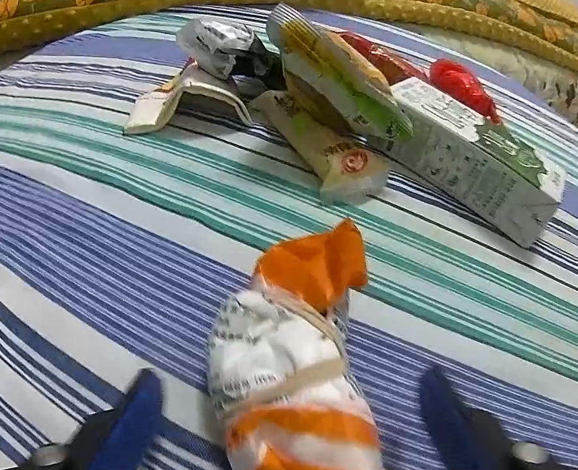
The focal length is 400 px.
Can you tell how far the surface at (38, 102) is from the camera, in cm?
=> 24.0 cm
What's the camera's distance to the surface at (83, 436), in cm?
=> 7.3 cm
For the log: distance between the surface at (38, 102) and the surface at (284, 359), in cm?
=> 26.7 cm
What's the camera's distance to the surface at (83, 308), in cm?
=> 14.0 cm
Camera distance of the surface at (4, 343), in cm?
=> 12.3 cm
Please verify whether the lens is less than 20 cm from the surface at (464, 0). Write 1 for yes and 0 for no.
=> 0
